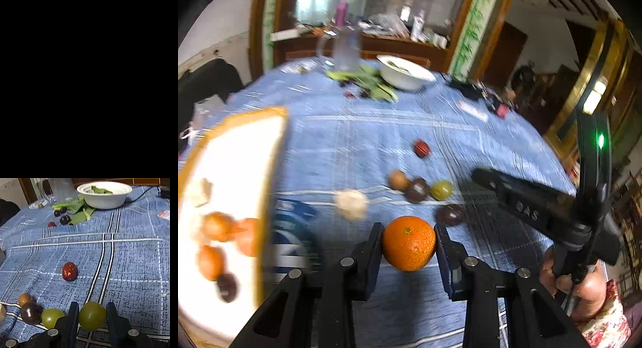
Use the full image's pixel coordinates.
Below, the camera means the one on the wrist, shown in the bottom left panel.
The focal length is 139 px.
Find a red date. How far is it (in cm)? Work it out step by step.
Pixel: (69, 271)
Opposite edges: (69, 262), (69, 282)
Span in pixels = 282 − 262 = 20 px
True span ≈ 2.9 cm
Depth = focal length × true span / span in pixels = 139 × 2.9 / 20 = 20.2 cm
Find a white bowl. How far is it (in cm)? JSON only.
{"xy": [104, 195], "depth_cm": 29.1}
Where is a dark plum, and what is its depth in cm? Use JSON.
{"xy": [30, 312], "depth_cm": 14.5}
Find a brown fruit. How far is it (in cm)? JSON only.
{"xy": [24, 299], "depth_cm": 16.3}
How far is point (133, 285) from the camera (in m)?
0.166
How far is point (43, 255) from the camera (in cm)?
25.6
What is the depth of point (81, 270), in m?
0.205
